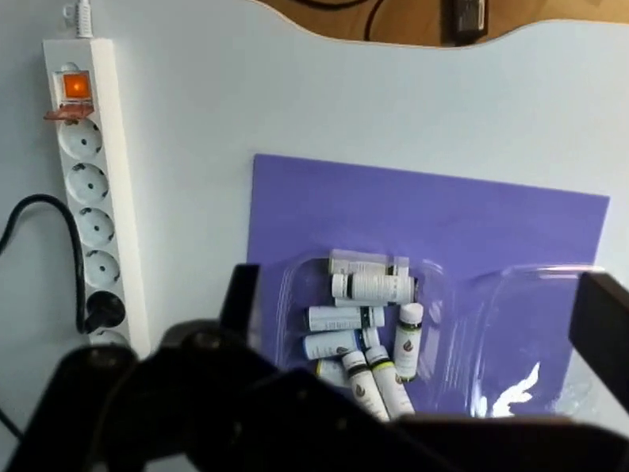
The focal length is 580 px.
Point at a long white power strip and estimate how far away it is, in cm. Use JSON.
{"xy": [90, 197], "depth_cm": 54.5}
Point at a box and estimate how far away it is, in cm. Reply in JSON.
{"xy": [448, 323], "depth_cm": 57.6}
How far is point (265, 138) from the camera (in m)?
0.542
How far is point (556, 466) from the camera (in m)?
0.086
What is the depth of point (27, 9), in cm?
52.7
